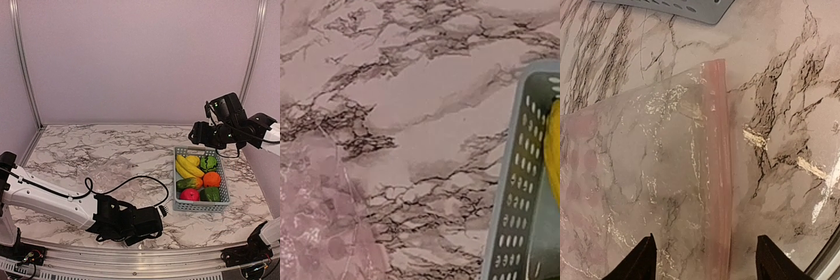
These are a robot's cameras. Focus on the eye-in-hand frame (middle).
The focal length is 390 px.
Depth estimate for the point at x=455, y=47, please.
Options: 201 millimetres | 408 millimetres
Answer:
408 millimetres
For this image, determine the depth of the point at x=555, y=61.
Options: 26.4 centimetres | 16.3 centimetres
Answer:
26.4 centimetres
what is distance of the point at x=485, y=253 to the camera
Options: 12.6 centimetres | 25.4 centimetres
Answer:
25.4 centimetres
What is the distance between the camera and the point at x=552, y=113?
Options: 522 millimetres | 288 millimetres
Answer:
288 millimetres
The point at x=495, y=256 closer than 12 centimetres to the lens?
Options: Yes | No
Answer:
No
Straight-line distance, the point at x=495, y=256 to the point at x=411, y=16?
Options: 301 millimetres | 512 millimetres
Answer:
301 millimetres
